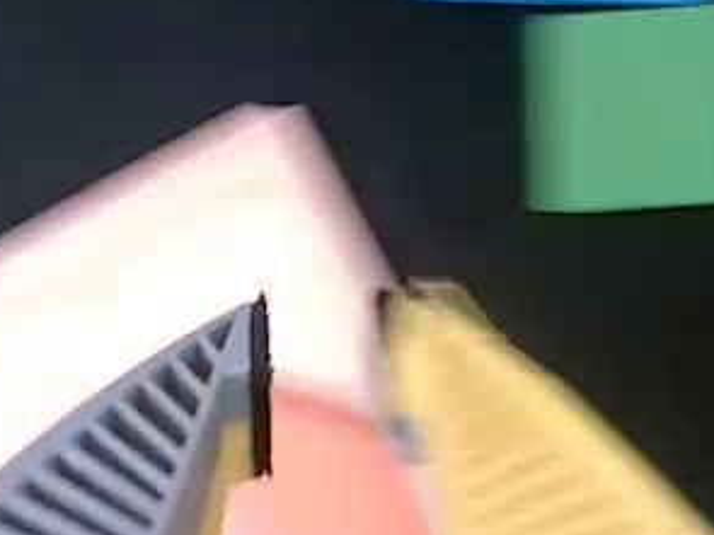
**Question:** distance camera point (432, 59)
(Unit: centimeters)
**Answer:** about 20.1 cm

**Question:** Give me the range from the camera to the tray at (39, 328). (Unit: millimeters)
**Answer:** about 205 mm

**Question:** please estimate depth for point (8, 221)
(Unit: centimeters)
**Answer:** about 20.5 cm

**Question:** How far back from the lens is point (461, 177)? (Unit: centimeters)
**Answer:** about 20.3 cm

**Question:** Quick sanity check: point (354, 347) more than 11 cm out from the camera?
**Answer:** yep

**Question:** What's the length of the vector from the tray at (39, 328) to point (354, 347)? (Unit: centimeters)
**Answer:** about 5.8 cm

